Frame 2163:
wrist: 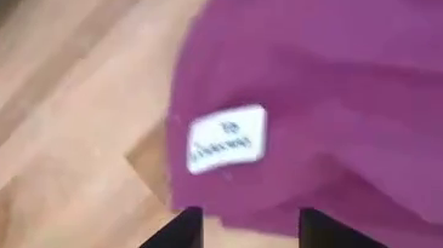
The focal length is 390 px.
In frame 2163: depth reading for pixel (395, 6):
0.23 m.
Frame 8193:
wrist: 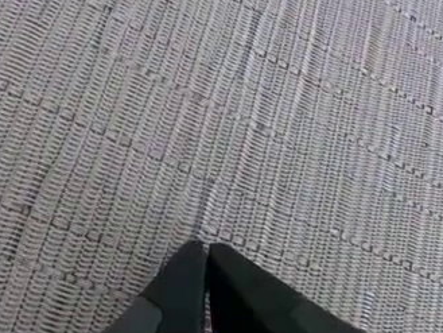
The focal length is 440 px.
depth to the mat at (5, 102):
0.10 m.
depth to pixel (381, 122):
0.15 m.
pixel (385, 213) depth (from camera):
0.14 m.
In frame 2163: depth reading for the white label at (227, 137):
0.24 m.
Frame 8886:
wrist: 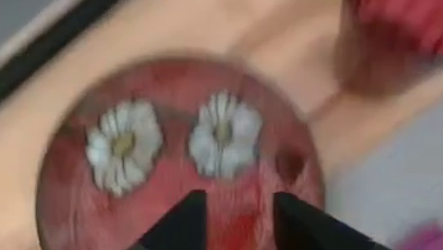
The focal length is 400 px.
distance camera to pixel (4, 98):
0.35 m.
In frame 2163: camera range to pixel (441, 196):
0.22 m.
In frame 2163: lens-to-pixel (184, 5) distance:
0.26 m.
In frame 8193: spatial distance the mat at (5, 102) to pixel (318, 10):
0.10 m.
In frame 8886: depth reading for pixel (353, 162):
0.31 m.
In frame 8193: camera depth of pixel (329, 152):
0.14 m.
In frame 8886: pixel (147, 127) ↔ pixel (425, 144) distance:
0.22 m.
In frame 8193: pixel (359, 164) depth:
0.14 m.
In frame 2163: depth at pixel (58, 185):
0.27 m.
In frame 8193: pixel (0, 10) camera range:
0.10 m.
